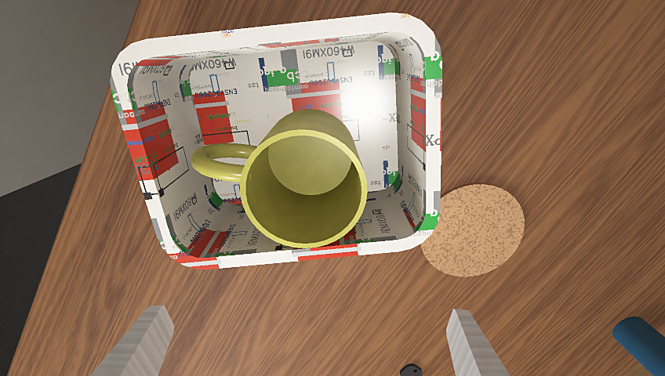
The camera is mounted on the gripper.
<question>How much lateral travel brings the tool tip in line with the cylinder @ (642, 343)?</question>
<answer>Right: 27.8 centimetres</answer>
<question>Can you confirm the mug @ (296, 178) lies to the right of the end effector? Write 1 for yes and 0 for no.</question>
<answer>0</answer>
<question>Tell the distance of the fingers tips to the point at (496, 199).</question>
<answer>Approximately 20.3 centimetres</answer>
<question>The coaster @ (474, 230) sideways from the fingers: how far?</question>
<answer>Right: 12.4 centimetres</answer>
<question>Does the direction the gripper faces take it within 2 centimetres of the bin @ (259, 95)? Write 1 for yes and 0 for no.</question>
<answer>0</answer>
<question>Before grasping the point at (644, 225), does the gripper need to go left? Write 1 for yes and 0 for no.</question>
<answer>0</answer>
